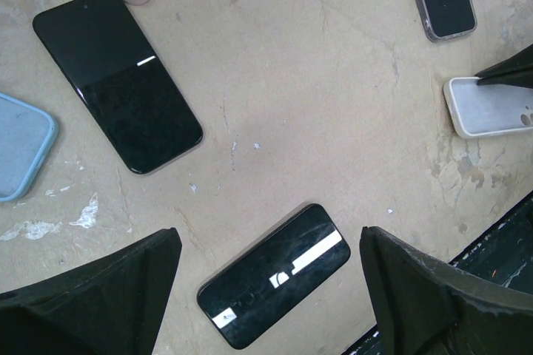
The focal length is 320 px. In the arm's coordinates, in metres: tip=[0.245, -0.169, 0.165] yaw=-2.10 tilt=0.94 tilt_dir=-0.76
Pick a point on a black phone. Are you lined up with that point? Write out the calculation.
Black phone: at (447, 15)
Where the gripper would land if it went straight down: (228, 218)
Error right in the image ≈ 0.252 m
Error up in the image ≈ 0.238 m
Image right, in the arm's axes = (cos(yaw), sin(yaw)) = (cos(-2.10), sin(-2.10)) = (-0.505, -0.863)
Image up, in the arm's axes = (-sin(yaw), cos(yaw)) = (0.863, -0.505)
Move = error right · image right + error up · image up = 0.252 · (-0.505, -0.863) + 0.238 · (0.863, -0.505) = (0.078, -0.338) m
Goal = tip + move = (0.245, -0.169) + (0.078, -0.338) = (0.323, -0.507) m
Distance to move = √(0.078² + (-0.338)²) = 0.347 m
Lined up (within 0.02 m)? 0.347 ≥ 0.02, so no
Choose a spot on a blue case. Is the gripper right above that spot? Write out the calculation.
Blue case: at (13, 129)
Where the gripper would land if it went straight down: (228, 218)
Error right in the image ≈ -0.166 m
Error up in the image ≈ 0.070 m
Image right, in the arm's axes = (cos(yaw), sin(yaw)) = (cos(-2.10), sin(-2.10)) = (-0.505, -0.863)
Image up, in the arm's axes = (-sin(yaw), cos(yaw)) = (0.863, -0.505)
Move = error right · image right + error up · image up = -0.166 · (-0.505, -0.863) + 0.070 · (0.863, -0.505) = (0.144, 0.108) m
Goal = tip + move = (0.245, -0.169) + (0.144, 0.108) = (0.389, -0.061) m
Distance to move = √(0.144² + 0.108²) = 0.180 m
Lined up (within 0.02 m)? 0.180 ≥ 0.02, so no
